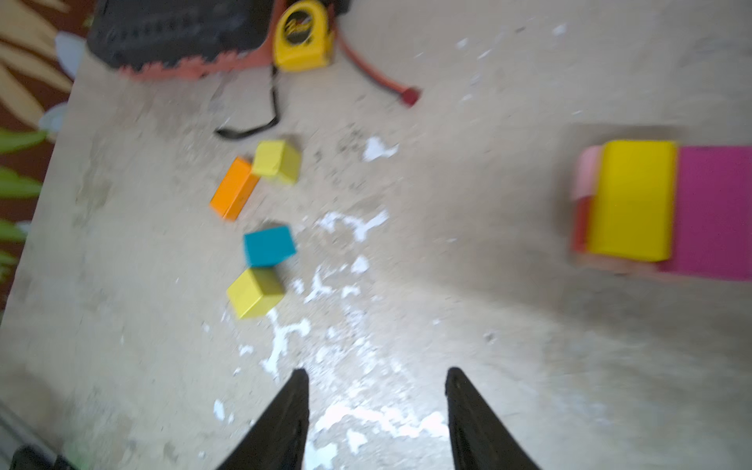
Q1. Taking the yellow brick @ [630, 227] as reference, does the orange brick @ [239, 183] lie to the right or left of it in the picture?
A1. left

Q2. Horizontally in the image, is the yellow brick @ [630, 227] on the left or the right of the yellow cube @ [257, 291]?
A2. right

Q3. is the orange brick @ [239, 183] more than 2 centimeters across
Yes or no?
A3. yes

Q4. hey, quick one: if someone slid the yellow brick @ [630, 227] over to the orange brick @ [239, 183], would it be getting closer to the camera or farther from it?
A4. farther

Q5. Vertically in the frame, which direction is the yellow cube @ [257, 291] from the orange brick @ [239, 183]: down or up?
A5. down

